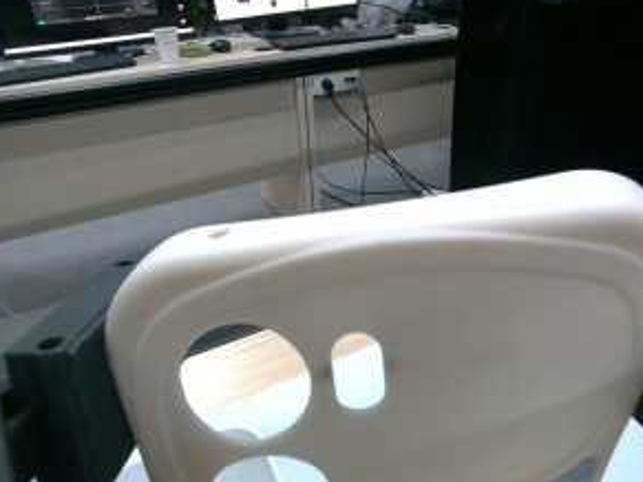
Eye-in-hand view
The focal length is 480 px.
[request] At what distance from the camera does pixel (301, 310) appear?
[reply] 0.07 m
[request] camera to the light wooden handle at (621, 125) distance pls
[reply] not in this picture
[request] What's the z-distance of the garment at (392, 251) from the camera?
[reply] not found
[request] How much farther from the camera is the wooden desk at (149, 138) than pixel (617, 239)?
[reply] 1.43 m
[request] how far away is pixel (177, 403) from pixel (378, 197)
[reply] 2.16 m
